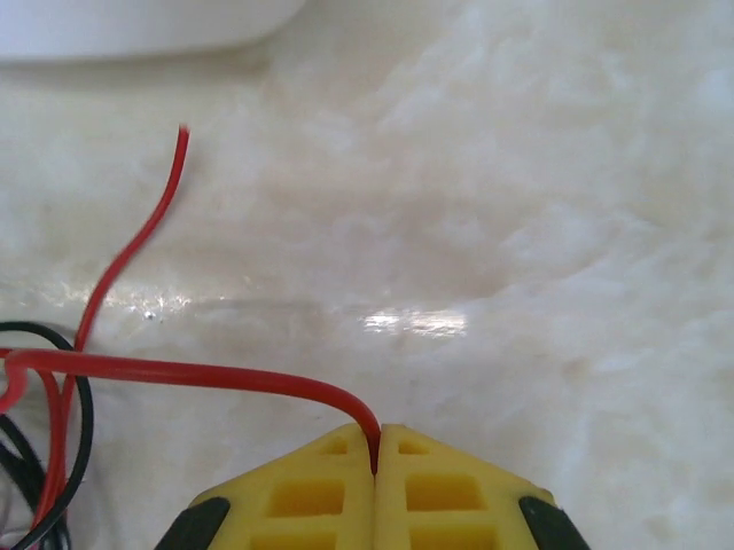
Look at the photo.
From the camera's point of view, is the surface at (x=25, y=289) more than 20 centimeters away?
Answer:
No
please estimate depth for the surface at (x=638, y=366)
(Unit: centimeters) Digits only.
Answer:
18.6
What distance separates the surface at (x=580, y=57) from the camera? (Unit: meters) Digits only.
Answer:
0.183
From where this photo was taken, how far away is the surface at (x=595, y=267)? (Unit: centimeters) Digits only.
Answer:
18.3
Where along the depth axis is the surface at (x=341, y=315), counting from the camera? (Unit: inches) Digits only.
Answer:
6.5
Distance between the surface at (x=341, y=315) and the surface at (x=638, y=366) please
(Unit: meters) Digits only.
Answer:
0.126
